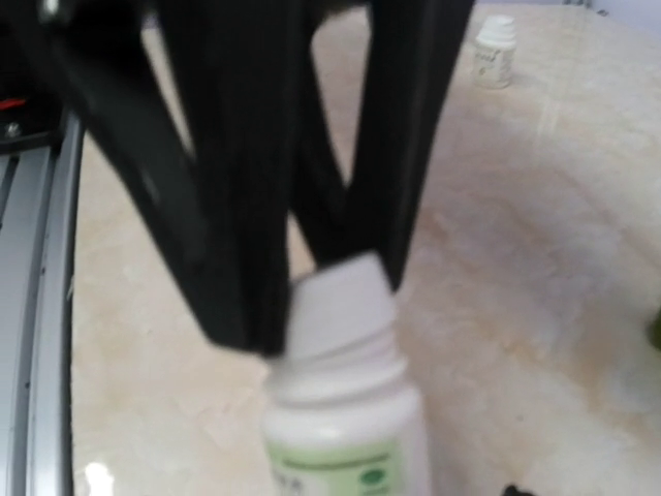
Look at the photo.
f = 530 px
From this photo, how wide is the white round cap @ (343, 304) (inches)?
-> 0.5 in
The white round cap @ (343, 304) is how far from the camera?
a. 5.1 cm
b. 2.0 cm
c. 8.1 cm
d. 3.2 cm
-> c
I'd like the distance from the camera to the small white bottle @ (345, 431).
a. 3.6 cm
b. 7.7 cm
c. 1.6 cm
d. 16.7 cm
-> b
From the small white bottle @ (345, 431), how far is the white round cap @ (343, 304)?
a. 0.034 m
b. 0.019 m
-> b
